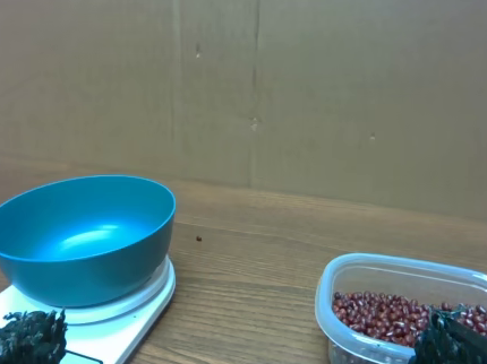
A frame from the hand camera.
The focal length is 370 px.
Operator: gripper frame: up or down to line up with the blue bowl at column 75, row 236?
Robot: down
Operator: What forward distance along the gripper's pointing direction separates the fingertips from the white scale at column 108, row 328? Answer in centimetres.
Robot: 16.4
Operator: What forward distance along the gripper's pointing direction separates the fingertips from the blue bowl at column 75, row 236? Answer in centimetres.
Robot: 27.1
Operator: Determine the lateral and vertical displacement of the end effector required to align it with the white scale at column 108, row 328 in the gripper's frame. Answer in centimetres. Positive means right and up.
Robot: -11.8, -16.0
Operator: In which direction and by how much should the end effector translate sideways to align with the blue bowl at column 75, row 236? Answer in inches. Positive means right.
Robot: -7.3
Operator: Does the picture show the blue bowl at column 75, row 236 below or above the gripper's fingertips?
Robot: above
